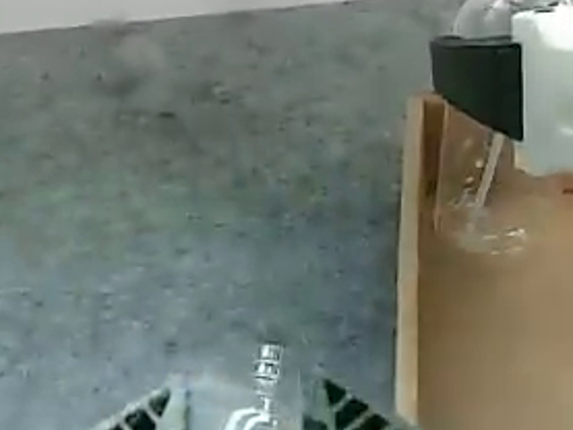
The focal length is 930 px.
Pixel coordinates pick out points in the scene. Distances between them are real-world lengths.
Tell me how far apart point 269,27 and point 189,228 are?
13.7 centimetres

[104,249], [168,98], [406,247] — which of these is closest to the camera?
[406,247]

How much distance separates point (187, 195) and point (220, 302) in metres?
0.06

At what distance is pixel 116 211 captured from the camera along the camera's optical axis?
0.35m

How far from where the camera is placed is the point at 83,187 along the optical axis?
0.36m

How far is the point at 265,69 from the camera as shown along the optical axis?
41.8cm

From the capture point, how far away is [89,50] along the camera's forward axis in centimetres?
43.2

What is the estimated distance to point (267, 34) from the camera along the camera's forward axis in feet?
1.44

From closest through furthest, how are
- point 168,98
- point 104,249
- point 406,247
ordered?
point 406,247 < point 104,249 < point 168,98

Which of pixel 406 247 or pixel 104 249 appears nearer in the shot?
pixel 406 247

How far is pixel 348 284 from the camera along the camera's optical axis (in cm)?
32.4

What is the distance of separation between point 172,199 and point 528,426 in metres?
0.15

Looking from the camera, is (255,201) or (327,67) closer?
(255,201)

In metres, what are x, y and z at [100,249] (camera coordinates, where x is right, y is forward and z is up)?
(-0.068, 0.338, -0.012)

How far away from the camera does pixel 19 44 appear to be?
1.431 feet

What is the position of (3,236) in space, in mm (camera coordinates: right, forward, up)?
(-106, 343, -8)

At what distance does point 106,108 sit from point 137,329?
12.6 centimetres

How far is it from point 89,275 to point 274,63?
5.70 inches

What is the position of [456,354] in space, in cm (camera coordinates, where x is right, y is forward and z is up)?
(5.4, 29.9, -4.4)

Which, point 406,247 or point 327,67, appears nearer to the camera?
point 406,247

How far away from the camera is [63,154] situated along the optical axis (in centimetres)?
37.8

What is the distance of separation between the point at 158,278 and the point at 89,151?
0.08 m

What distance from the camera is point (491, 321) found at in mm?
309
